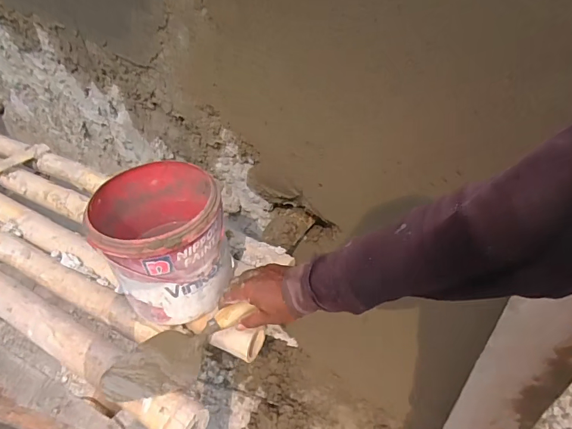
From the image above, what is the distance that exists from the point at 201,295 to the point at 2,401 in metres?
0.271

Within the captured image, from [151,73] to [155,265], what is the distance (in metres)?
0.492

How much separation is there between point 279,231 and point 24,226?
1.674 feet

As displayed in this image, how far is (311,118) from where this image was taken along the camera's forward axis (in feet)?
2.213

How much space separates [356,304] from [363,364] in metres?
0.842

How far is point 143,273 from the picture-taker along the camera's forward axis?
53.6 cm

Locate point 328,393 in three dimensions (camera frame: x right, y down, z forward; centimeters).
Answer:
(12.9, 55.0, 123.3)

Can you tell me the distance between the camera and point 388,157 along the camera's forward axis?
645 millimetres

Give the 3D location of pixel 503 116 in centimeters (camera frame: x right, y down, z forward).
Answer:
(28.3, -12.7, 52.2)

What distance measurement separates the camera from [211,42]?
0.702m

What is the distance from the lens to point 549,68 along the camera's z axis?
465 millimetres

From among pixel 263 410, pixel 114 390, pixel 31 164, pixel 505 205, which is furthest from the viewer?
pixel 263 410

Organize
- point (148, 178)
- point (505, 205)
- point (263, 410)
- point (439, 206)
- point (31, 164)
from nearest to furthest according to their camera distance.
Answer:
point (505, 205)
point (439, 206)
point (148, 178)
point (31, 164)
point (263, 410)

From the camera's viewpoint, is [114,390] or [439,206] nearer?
[439,206]

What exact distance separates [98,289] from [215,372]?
732 millimetres

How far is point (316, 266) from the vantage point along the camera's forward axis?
0.523 m

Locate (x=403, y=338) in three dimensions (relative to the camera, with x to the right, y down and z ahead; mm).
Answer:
(354, 374, 1208)

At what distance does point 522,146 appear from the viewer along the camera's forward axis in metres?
0.539

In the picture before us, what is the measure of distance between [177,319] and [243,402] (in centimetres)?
74.6

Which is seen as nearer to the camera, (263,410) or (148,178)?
(148,178)

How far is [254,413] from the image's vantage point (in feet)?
3.951

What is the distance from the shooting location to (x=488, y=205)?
33.4 centimetres
